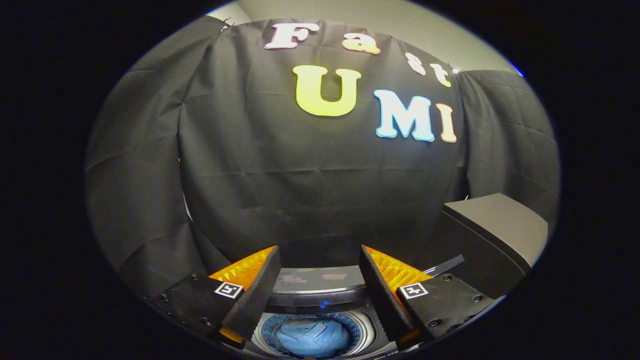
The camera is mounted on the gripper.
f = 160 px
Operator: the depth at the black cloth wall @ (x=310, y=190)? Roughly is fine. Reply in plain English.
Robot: The black cloth wall @ (x=310, y=190) sits about 71 cm away.
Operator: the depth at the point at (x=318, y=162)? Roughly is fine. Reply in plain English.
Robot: The point at (x=318, y=162) sits about 69 cm away.
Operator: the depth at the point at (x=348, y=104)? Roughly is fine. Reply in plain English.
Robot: The point at (x=348, y=104) sits about 65 cm away.
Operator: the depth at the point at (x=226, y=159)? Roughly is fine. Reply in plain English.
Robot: The point at (x=226, y=159) sits about 54 cm away.
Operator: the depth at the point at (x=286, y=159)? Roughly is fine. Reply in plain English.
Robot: The point at (x=286, y=159) sits about 65 cm away.
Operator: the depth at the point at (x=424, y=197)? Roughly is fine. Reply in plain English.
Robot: The point at (x=424, y=197) sits about 83 cm away.
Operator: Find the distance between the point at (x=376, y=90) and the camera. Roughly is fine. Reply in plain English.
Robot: It's 65 cm away.
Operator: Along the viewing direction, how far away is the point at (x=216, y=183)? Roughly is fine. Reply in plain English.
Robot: The depth is 53 cm.
